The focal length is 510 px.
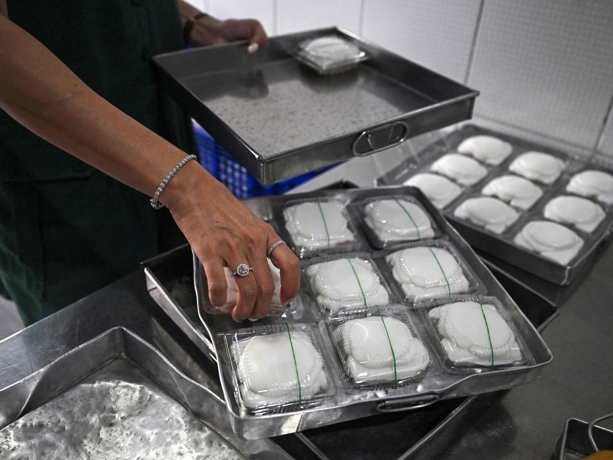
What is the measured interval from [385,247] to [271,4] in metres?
1.55

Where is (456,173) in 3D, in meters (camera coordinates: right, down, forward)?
(0.44, -0.17, 1.51)

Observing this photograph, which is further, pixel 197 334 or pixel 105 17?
pixel 105 17

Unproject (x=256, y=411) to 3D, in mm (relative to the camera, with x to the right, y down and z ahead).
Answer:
(-78, 286, 806)

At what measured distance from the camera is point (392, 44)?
6.27ft

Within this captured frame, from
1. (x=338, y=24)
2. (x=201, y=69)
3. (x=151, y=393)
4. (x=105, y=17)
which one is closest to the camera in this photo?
(x=151, y=393)

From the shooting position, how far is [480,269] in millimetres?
1129

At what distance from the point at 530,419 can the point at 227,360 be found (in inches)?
22.6

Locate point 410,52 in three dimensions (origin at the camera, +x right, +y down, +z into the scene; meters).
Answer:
(0.38, -0.65, 1.88)

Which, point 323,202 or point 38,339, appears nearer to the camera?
point 38,339

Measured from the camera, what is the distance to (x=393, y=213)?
4.02 ft

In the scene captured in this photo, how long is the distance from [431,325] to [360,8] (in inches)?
55.3

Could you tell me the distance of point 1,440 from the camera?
86 cm

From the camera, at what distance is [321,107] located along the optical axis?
131 centimetres

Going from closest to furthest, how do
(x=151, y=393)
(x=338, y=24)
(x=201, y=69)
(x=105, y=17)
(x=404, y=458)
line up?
(x=404, y=458), (x=151, y=393), (x=105, y=17), (x=201, y=69), (x=338, y=24)

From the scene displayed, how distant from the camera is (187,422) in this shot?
3.00 ft

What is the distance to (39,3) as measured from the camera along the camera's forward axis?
3.56ft

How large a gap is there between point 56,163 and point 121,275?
394mm

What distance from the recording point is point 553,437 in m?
0.93

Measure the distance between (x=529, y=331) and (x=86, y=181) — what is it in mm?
1097

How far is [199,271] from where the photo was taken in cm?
103

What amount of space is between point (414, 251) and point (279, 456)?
1.70 feet

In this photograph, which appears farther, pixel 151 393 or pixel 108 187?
pixel 108 187
